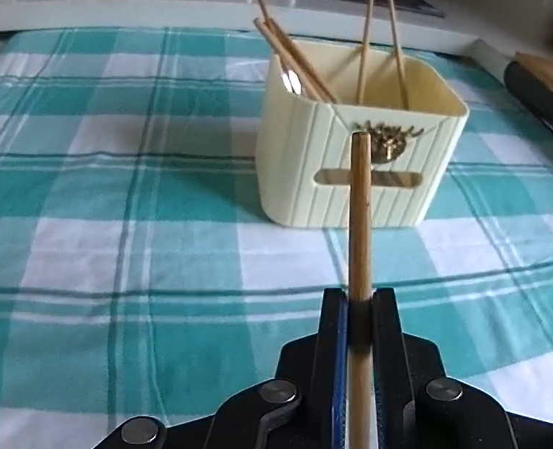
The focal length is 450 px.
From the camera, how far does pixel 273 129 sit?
36.2 centimetres

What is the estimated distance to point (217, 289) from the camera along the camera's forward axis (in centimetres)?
33.9

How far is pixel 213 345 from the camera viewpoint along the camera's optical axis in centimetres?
30.2

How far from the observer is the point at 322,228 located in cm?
40.3

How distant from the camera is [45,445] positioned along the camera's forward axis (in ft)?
0.744

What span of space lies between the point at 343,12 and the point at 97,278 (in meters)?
0.630

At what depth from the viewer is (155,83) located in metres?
0.555

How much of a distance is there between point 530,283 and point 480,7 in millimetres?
999

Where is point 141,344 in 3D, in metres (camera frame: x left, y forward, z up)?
(0.094, 0.293, -0.082)

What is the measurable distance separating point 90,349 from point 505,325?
324mm

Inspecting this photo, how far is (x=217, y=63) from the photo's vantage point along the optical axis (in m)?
0.621

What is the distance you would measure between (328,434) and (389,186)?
0.328m

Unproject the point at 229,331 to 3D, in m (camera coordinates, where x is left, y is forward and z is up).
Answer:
(0.035, 0.313, -0.075)

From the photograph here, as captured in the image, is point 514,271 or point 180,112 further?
point 180,112

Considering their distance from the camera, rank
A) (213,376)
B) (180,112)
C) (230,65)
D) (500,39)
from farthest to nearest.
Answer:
(500,39)
(230,65)
(180,112)
(213,376)

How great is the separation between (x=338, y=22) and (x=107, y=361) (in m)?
0.672

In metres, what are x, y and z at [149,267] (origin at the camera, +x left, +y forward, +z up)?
(0.100, 0.344, -0.035)

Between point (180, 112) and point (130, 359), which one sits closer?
point (130, 359)

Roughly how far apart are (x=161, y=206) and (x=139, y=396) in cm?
17.8

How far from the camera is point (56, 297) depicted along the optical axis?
0.307 metres

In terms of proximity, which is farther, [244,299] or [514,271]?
[514,271]

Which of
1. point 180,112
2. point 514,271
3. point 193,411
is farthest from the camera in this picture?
point 180,112

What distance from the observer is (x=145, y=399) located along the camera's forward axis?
26.4 cm
